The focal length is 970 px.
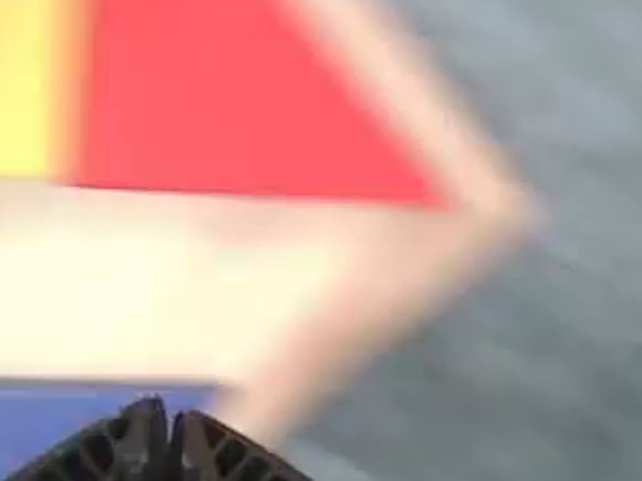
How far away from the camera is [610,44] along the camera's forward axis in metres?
0.188

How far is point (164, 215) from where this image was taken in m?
0.178

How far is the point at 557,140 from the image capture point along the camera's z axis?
0.188 meters

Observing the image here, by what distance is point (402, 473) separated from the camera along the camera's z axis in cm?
19.3

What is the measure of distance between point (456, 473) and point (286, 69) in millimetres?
86

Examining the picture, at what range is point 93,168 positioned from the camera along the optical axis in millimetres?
169

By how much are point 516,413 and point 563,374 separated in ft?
0.039

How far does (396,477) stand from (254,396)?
34 millimetres

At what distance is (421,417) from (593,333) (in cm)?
3.7

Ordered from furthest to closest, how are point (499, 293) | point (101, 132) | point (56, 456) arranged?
1. point (499, 293)
2. point (101, 132)
3. point (56, 456)

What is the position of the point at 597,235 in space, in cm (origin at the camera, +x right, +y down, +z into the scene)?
(5.3, -0.1, 19.2)

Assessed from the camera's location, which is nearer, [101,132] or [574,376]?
[101,132]

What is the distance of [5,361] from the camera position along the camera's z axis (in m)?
0.177

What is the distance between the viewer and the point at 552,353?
0.194 metres

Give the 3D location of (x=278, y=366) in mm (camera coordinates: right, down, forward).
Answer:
(-8, 24, 184)

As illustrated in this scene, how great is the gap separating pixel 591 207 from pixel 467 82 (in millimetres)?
34

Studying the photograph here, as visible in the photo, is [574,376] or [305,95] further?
[574,376]

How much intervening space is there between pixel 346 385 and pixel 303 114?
53 mm

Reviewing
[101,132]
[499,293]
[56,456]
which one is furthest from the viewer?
[499,293]

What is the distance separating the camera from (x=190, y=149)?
172 mm

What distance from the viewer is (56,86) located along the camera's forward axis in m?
0.166

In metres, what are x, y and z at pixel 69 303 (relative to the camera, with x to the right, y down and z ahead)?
(-0.047, 0.012, 0.177)
